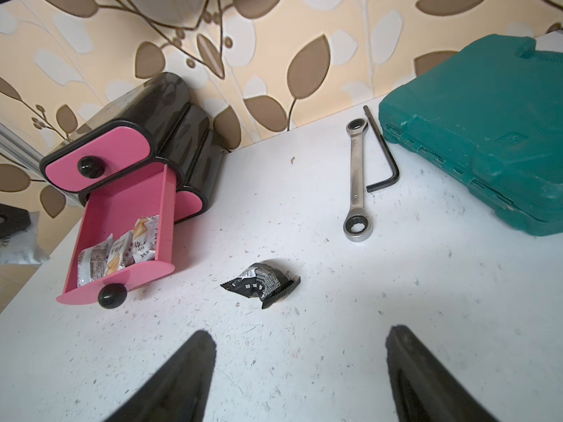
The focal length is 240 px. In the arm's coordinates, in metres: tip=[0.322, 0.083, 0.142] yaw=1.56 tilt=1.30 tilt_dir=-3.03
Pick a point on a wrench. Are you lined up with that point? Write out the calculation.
Wrench: at (358, 229)
Where the gripper would land, going straight down: (368, 409)
Gap right in the image ≈ 0.022 m (measured in the arm's xy plane; from this camera angle, the point appears left of the landing spot)
Gap up in the image ≈ 0.160 m
Image right, in the arm's axes = (cos(yaw), sin(yaw)) = (cos(1.56), sin(1.56)) = (0.011, 1.000)
Image up, in the arm's axes = (-sin(yaw), cos(yaw)) = (-1.000, 0.011)
Move = gap right × image right + gap up × image up = 0.022 × (0.011, 1.000) + 0.160 × (-1.000, 0.011) = (-0.160, 0.024) m
Target = tip + move = (0.322, 0.083) + (-0.160, 0.024) = (0.162, 0.107) m
Length of the move = √((-0.160)² + 0.024²) = 0.162 m
Lined up (within 0.02 m)? 0.162 ≥ 0.02, so no
